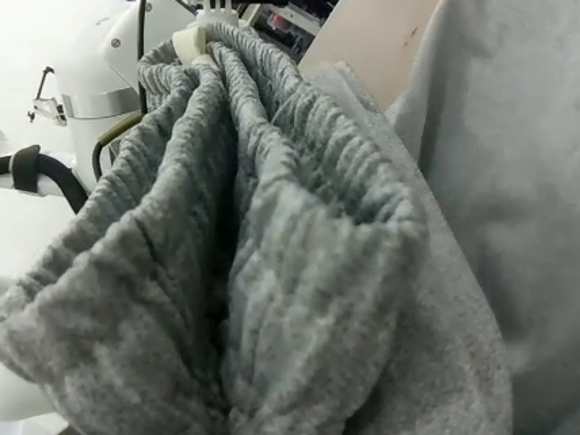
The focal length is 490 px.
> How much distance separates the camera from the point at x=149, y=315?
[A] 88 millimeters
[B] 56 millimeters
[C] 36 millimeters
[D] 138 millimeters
[A]
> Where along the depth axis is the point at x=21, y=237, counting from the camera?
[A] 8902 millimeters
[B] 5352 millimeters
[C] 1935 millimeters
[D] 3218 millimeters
[D]
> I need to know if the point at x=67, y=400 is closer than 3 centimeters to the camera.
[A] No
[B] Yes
[A]
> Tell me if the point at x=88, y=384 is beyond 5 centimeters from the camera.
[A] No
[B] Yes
[B]
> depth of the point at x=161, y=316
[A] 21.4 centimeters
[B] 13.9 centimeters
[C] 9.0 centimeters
[C]
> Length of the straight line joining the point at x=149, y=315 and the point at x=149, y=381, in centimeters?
1.3 centimeters
